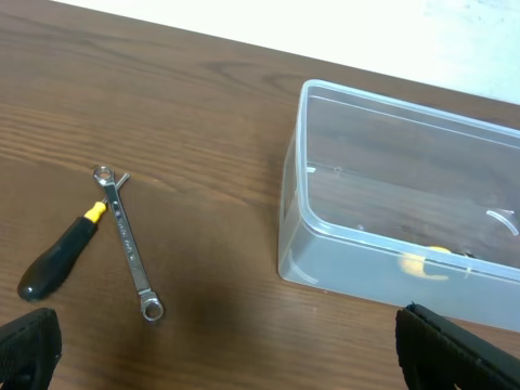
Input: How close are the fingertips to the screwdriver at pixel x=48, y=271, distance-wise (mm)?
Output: 221 millimetres
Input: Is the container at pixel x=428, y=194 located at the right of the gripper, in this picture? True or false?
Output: true
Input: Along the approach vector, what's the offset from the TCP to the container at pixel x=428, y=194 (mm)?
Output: 306 millimetres
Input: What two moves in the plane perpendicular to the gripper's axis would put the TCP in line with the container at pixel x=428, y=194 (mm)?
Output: 237 millimetres right; 110 millimetres down
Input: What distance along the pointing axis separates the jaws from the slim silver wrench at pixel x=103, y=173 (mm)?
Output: 260 millimetres
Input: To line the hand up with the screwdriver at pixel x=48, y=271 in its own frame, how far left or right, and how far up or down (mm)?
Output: 138 millimetres left; 97 millimetres down
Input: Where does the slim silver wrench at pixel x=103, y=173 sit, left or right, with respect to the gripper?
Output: left
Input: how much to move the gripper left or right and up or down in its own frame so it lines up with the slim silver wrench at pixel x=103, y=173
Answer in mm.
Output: 129 millimetres left; 65 millimetres down
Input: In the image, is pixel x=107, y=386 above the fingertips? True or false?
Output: false
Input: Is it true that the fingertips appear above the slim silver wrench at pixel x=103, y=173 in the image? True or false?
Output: false
